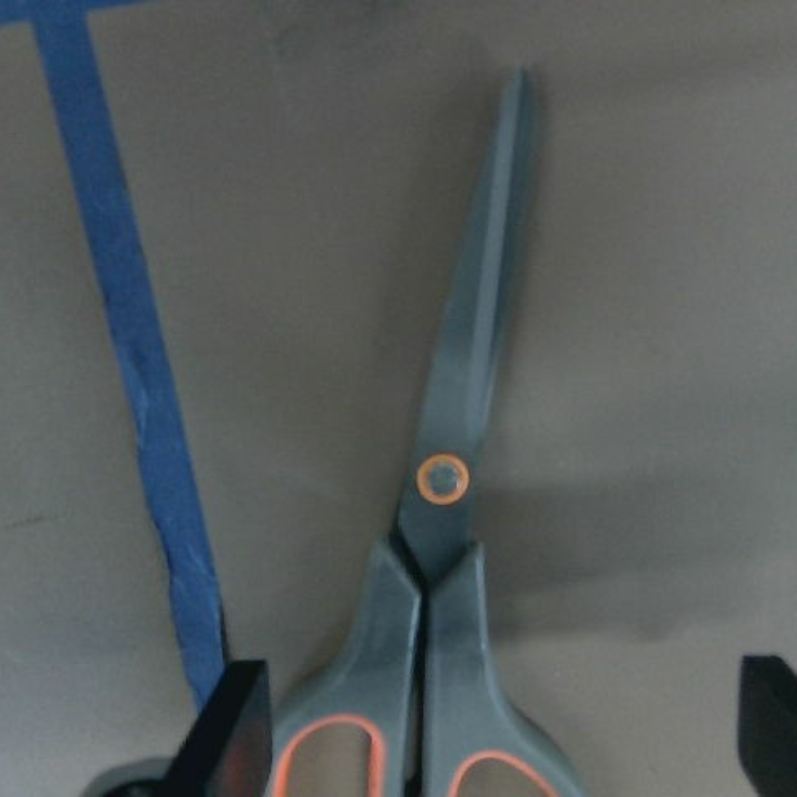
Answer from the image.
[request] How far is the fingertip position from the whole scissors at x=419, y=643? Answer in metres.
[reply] 0.020 m
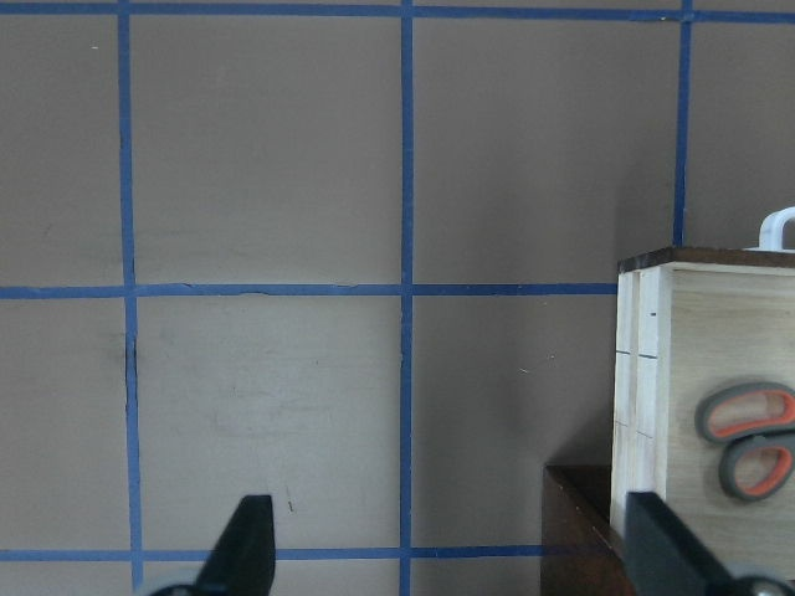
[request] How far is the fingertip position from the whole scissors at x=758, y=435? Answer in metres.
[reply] 0.330 m
